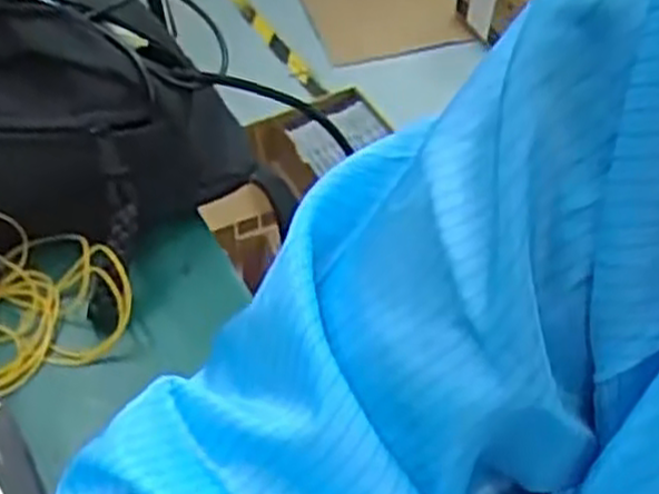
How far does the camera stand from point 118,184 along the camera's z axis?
41.6cm

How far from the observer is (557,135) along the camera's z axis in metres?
0.22

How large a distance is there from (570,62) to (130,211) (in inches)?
10.37

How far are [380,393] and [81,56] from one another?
246 mm

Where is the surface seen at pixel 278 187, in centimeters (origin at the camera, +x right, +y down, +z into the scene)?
(-2.9, -3.4, 48.7)

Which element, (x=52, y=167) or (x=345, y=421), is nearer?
(x=345, y=421)

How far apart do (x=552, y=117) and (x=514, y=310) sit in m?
0.05

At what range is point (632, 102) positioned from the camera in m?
0.19

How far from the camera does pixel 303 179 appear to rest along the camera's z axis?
3.991 ft

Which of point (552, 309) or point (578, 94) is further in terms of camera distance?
point (552, 309)

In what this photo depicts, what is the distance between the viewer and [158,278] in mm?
448

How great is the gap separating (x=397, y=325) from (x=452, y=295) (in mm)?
24

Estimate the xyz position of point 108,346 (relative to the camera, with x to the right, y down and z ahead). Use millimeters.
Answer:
(-106, 48, 414)

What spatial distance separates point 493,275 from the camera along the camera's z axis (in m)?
0.23

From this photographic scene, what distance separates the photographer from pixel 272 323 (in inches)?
10.96

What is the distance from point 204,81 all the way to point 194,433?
0.22m

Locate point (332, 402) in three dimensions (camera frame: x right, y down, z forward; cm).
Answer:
(0.1, 4.6, 25.5)

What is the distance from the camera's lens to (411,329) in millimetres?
249

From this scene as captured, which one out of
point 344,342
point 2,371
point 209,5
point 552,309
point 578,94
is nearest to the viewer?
point 578,94

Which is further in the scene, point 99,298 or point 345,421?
point 99,298

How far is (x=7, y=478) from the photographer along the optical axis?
33.5 centimetres

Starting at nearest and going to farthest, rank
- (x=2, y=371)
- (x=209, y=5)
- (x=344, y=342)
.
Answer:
(x=344, y=342)
(x=2, y=371)
(x=209, y=5)

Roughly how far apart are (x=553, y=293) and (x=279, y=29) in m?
1.51
